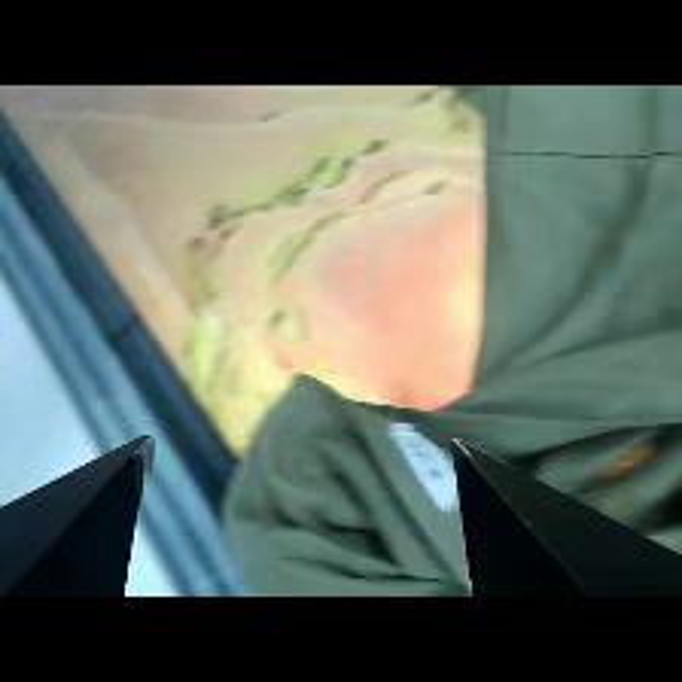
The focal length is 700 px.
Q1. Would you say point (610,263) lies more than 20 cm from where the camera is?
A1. yes

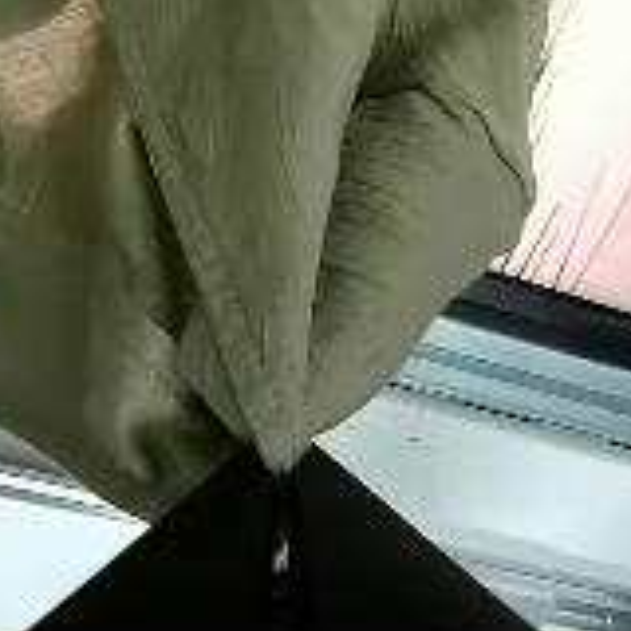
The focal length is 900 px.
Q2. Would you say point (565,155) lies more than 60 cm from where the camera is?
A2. no

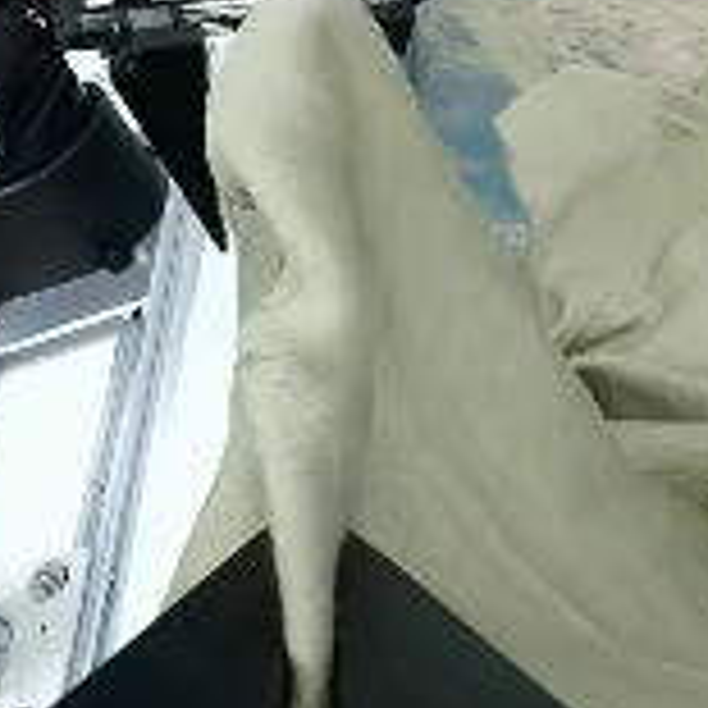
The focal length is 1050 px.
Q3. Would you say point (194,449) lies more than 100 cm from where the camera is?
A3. no

